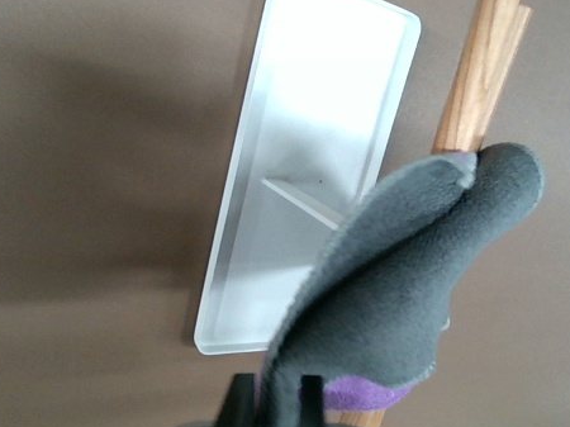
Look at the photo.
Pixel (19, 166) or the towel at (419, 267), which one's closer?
The towel at (419, 267).

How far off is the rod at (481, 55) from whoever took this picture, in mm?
Roughly 187 mm.

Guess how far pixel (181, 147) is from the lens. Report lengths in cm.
Roughly 27.8 cm.

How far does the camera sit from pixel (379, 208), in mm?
Roughly 154 mm.

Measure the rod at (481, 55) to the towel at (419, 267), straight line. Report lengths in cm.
Roughly 8.8 cm.

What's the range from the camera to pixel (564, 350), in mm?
Roughly 583 mm.

